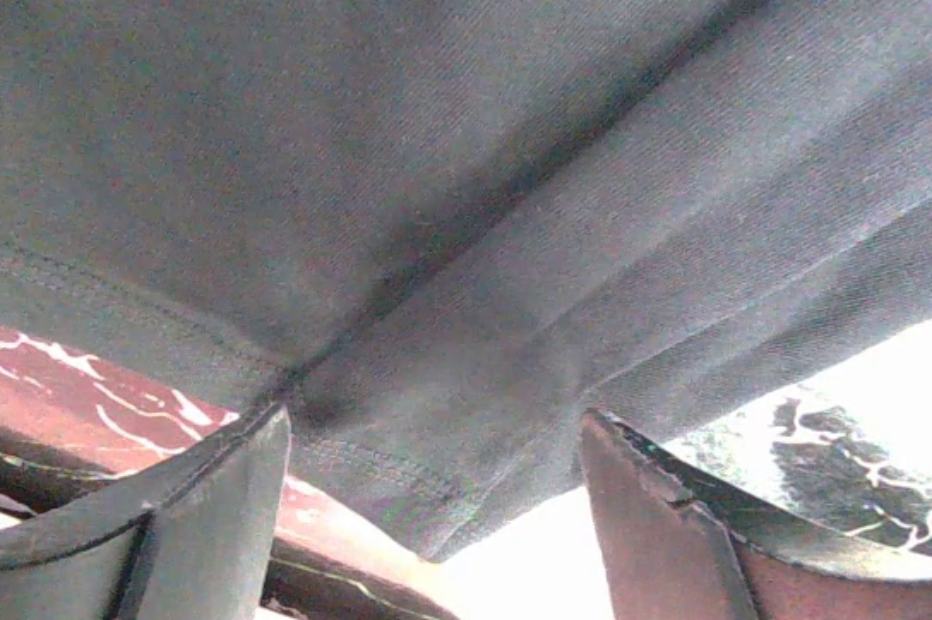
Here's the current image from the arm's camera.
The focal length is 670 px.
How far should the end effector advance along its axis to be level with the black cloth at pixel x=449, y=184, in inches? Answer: 1.0 inches.
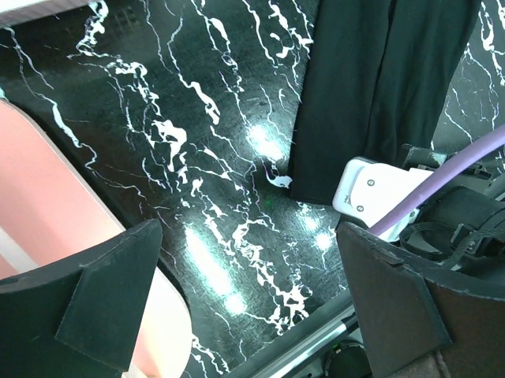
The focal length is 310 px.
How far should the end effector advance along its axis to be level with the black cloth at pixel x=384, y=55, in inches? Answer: 11.6 inches.
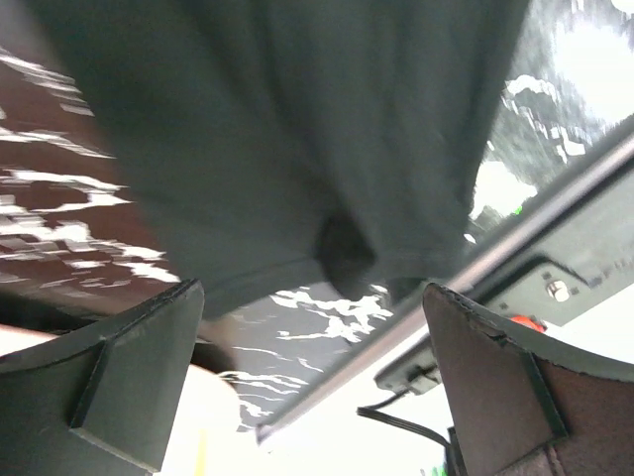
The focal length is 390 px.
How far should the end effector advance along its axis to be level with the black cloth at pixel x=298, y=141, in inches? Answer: 3.3 inches.
